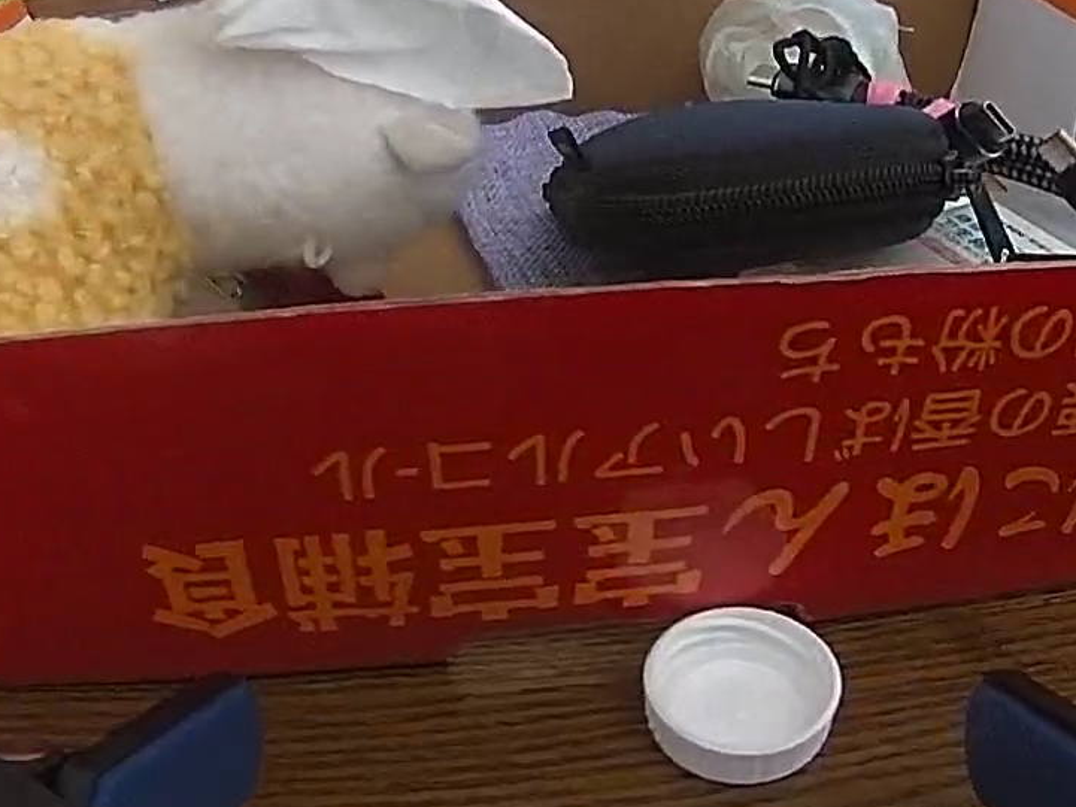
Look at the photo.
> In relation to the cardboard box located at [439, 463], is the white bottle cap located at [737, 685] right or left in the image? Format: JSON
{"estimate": "right"}
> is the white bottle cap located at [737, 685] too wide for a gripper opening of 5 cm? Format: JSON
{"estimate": false}
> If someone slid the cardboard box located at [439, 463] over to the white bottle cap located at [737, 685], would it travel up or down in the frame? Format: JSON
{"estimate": "down"}
